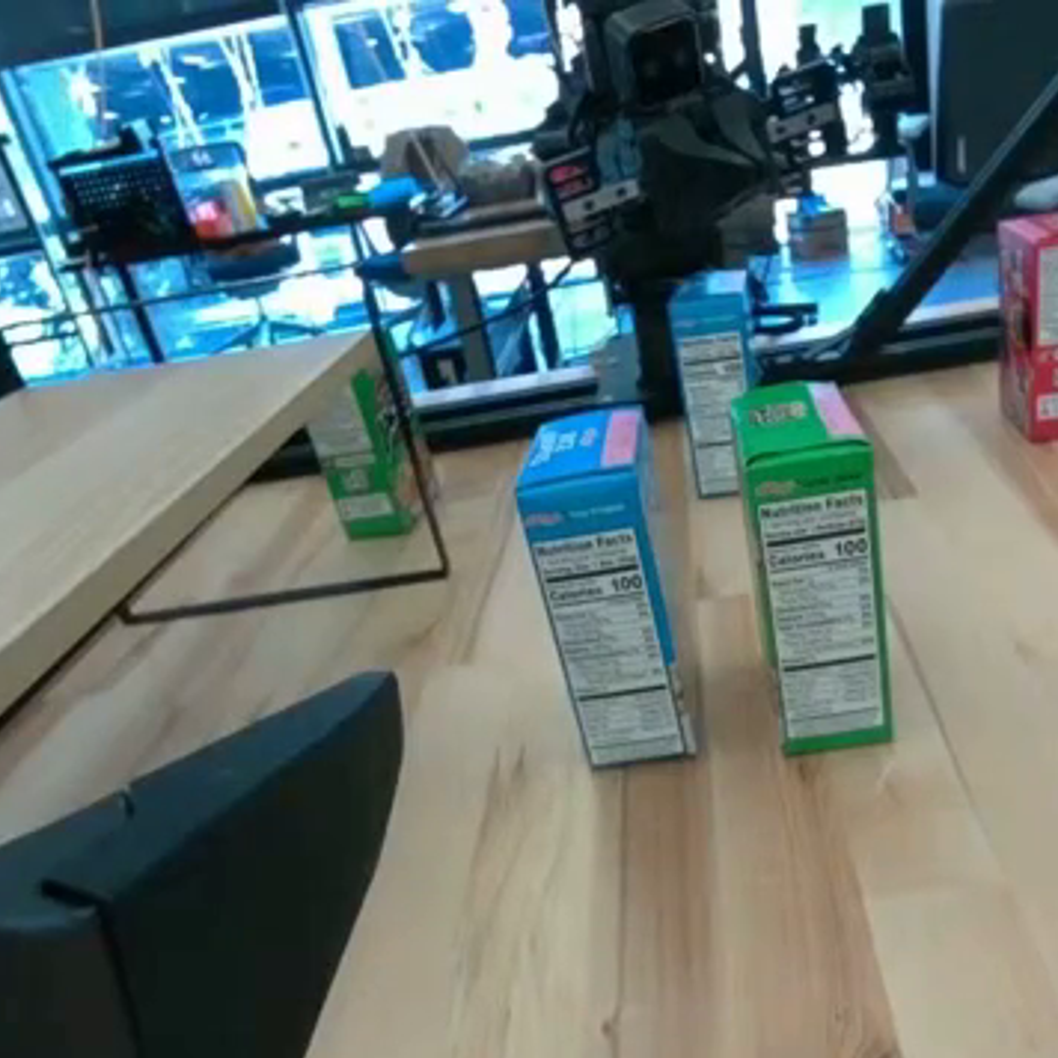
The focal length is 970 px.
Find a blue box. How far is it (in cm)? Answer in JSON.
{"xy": [604, 583], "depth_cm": 35.4}
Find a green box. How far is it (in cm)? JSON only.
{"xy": [815, 566], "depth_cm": 34.1}
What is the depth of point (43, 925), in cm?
5.5
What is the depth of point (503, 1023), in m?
0.302
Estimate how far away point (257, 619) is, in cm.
58.3
